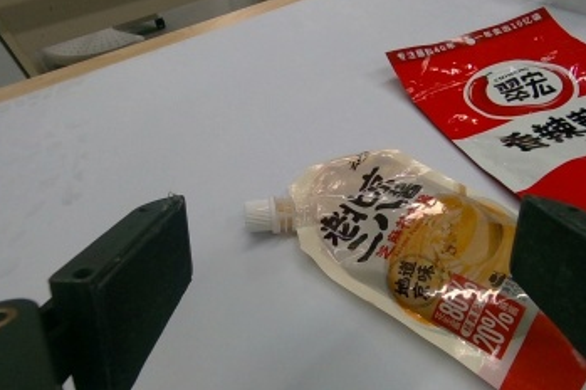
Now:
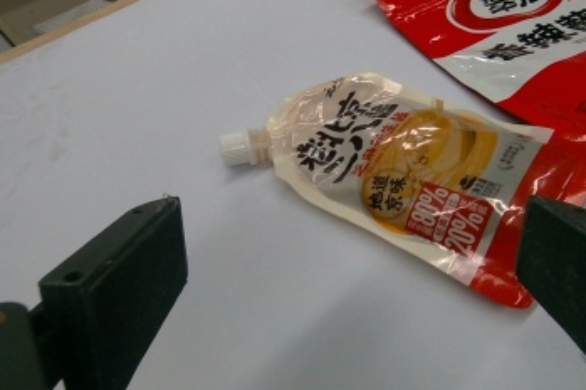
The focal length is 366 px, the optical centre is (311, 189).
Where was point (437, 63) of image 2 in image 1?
[457, 144]
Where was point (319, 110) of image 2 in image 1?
[344, 182]
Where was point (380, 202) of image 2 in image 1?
[406, 289]
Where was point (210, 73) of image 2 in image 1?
[232, 129]
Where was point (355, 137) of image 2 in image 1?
[379, 215]
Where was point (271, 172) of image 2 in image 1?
[293, 242]
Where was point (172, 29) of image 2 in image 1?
[195, 80]
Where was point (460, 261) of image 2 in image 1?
[489, 361]
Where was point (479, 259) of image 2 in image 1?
[509, 362]
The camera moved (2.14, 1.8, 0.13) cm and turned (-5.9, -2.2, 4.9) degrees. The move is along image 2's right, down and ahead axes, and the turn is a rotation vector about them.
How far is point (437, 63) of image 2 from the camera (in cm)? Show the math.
In image 1: (457, 144)
Lens distortion: small
With the camera's turn undone = (457, 144) rotated by (5.9, 2.2, -4.9) degrees = (470, 91)
Disparity in x = 470 - 437 = 33 px
Pixels from centre = 470 - 311 = 159 px
Depth = (focal length * move right - pixels from centre * move ahead) / disparity = (366 * 2.14 - 159 * 0.13) / 33 = (783.24 - 20.67) / 33 = 762.57 / 33 = 23.1 cm
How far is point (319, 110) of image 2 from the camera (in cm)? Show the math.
In image 1: (344, 182)
Lens distortion: small
With the camera's turn undone = (344, 182) rotated by (5.9, 2.2, -4.9) degrees = (356, 141)
Disparity in x = 356 - 319 = 37 px
Pixels from centre = 356 - 311 = 45 px
Depth = (focal length * move right - pixels from centre * move ahead) / disparity = (366 * 2.14 - 45 * 0.13) / 37 = (783.24 - 5.85) / 37 = 777.39 / 37 = 21.0 cm
